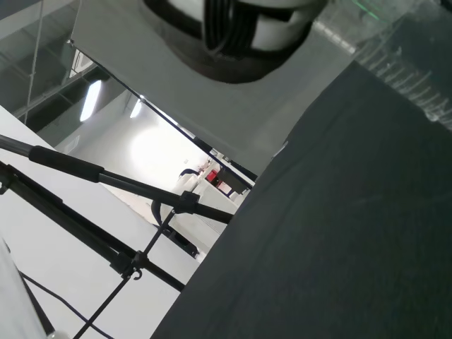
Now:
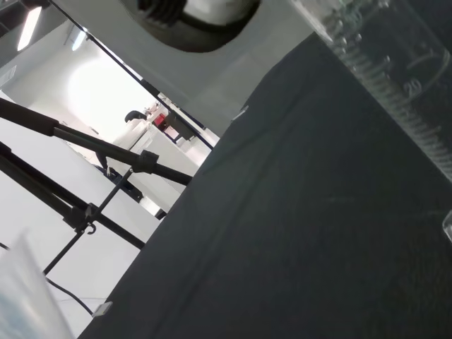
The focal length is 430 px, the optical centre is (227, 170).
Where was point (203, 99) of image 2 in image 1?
[251, 148]
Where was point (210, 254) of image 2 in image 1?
[246, 279]
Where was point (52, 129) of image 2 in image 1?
[97, 175]
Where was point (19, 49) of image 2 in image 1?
[82, 120]
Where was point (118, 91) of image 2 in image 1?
[173, 152]
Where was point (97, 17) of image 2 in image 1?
[147, 80]
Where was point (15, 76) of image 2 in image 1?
[79, 145]
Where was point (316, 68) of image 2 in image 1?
[353, 88]
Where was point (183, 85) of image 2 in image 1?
[231, 135]
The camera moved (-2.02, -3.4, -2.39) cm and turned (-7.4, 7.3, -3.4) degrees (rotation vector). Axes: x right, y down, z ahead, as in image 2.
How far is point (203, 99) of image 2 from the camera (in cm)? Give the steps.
In image 1: (251, 148)
Lens distortion: small
Corrected for the turn = (251, 148) rotated by (7.4, -7.3, 3.4) degrees = (199, 91)
Disparity in y = 91 - 99 = -8 px, too small to triangulate
Depth ~ 213.2 cm
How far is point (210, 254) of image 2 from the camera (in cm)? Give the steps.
In image 1: (246, 279)
Lens distortion: small
Corrected for the turn = (246, 279) rotated by (7.4, -7.3, 3.4) degrees = (187, 221)
Disparity in y = 221 - 254 = -33 px
Pixels from centre = 221 - 170 = 51 px
Depth = (focal length * move down - pixels from centre * move ahead) / disparity = (430 * (-3.4) - 51 * (-2.39)) / (-33) = (-1462 - (-121.89)) / (-33) = -1340.11 / (-33) = 40.6 cm
